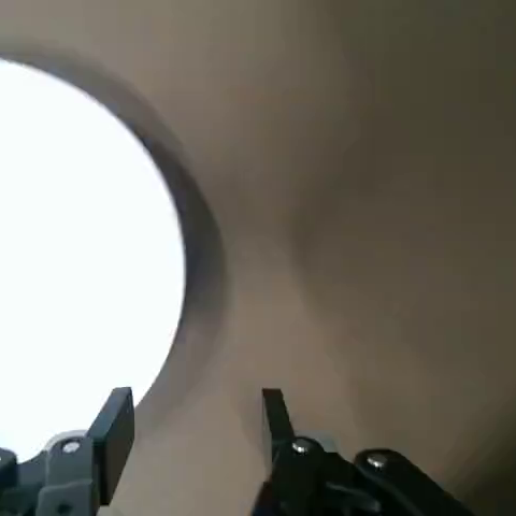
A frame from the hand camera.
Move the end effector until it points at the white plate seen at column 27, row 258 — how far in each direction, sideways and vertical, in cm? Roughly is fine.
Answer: You'd go 8cm to the left and 5cm up.
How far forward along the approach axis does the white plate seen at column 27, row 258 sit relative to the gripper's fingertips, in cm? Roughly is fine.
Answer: 5cm from the fingertips.
